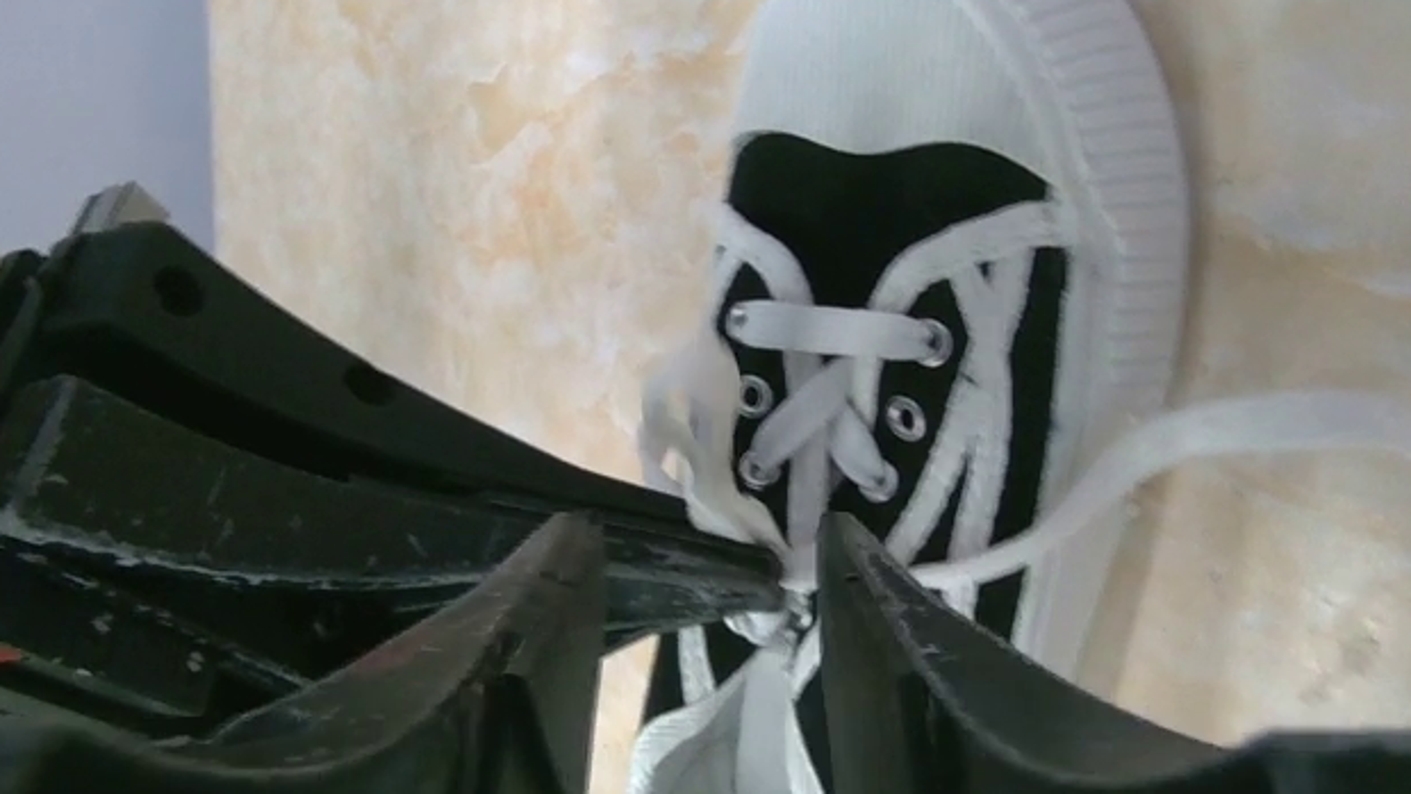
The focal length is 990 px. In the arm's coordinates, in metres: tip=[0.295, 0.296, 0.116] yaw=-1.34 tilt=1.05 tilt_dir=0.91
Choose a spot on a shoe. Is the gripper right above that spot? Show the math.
Shoe: pixel (913, 383)
Spot straight below the gripper: (919, 482)
Gap right in the picture ~ -0.003 m
Gap up in the picture ~ 0.019 m
Picture right, in the arm's axes = (cos(yaw), sin(yaw)) = (cos(-1.34), sin(-1.34)) = (0.229, -0.973)
Picture up, in the arm's axes = (-sin(yaw), cos(yaw)) = (0.973, 0.229)
Move = gap right * picture right + gap up * picture up = -0.003 * (0.229, -0.973) + 0.019 * (0.973, 0.229) = (0.018, 0.007) m
Goal = tip + move = (0.295, 0.296) + (0.018, 0.007) = (0.313, 0.303) m
Length of the move = sqrt(0.018**2 + 0.007**2) = 0.019 m
Lined up (within 0.02 m)? 0.019 < 0.02, so yes
